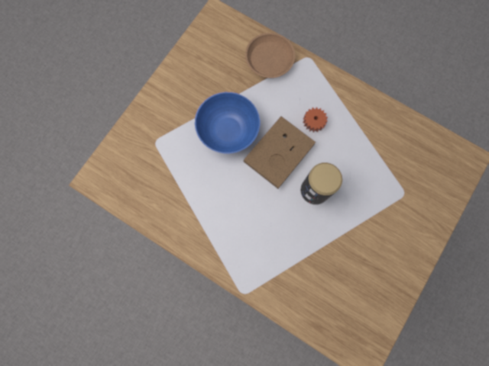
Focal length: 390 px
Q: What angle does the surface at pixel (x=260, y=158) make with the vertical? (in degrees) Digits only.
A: 90
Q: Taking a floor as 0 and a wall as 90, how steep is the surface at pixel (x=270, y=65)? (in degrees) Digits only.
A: 0
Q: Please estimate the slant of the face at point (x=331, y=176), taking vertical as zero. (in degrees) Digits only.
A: 90
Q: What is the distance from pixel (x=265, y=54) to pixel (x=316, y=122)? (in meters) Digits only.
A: 0.216
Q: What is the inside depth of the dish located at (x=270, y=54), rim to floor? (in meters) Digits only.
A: 0.015
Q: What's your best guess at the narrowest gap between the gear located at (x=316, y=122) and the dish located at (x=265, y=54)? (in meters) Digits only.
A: 0.104
